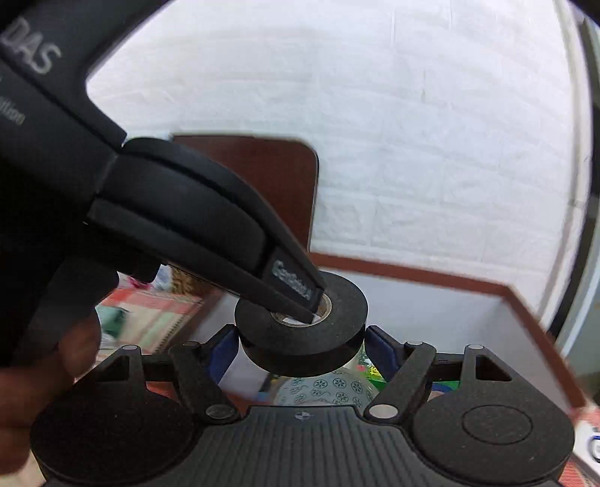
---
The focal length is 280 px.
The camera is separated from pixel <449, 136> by 13.2 in.
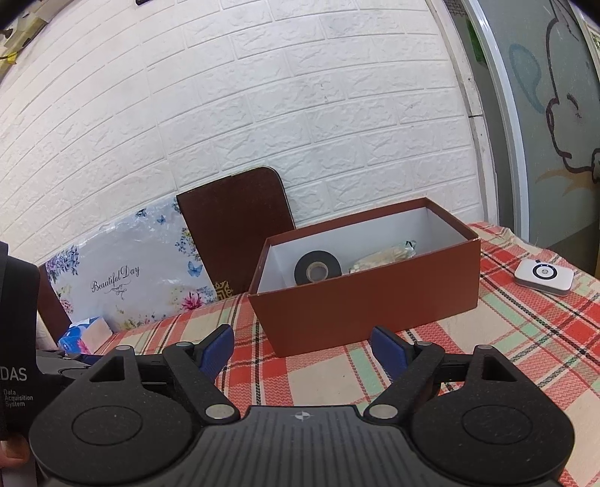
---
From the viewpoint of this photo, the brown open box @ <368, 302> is 11.8 in away.
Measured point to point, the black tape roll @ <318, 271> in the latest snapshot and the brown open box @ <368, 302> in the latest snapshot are 6.0 in apart.
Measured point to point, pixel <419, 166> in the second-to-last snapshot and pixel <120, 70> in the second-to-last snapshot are 19.6 in apart.
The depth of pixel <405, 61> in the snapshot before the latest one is 11.6 in.
